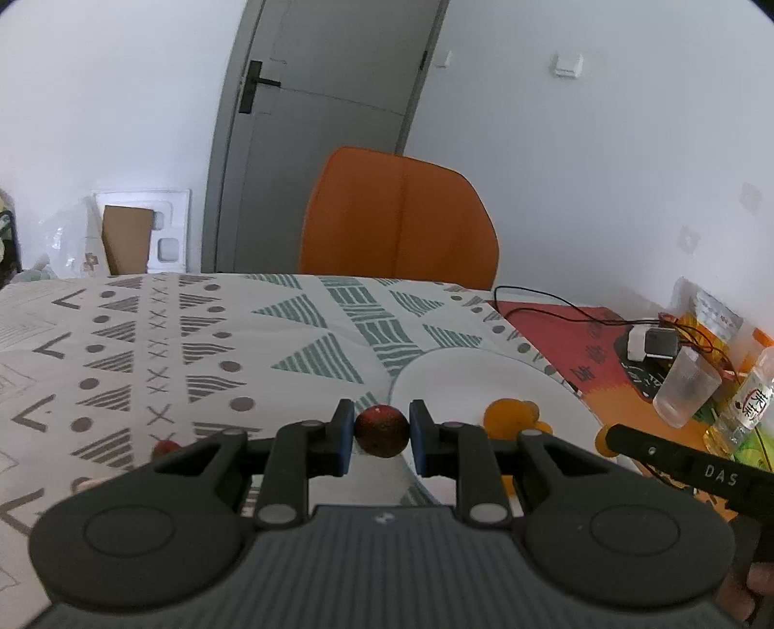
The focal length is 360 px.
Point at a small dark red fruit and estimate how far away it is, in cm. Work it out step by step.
Position in the image: (381, 432)
Edges: (382, 404), (382, 457)
Span in the image = 457 - 404 = 53 px
True span ≈ 2.0 cm
Distance = focal length · true span / span in the image = 360 · 2.0 / 53 = 13.6 cm
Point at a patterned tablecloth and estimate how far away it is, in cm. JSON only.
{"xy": [193, 339], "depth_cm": 29.3}
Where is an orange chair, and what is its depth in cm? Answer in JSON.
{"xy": [399, 217], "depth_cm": 76.3}
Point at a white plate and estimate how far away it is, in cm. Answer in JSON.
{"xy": [465, 377], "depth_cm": 31.8}
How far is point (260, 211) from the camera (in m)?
1.495
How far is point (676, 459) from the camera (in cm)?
13.5
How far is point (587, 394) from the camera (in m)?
0.407
